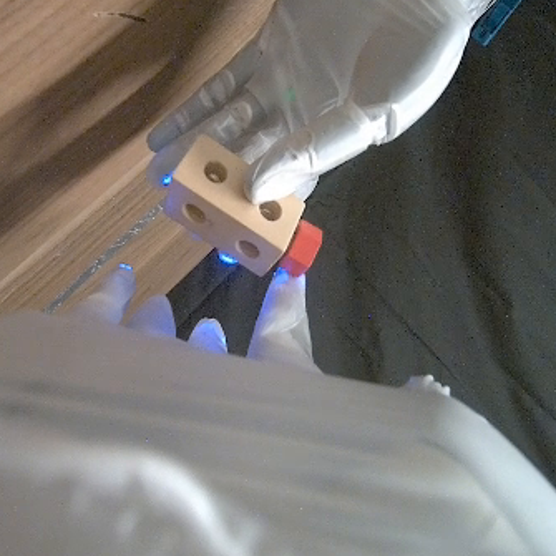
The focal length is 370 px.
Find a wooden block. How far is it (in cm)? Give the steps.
Location: (233, 206)
Endpoints: (175, 167), (288, 246)
Apparent size = √((288 - 175)² + (246 - 167)²) = 138 px
Actual size ≈ 5.6 cm
Depth = focal length × actual size / apparent size = 370 × 5.6 / 138 = 15.0 cm
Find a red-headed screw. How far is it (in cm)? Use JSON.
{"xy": [302, 246], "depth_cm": 16.0}
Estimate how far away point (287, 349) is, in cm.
12.1
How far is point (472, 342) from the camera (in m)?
0.656
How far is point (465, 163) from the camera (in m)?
0.748
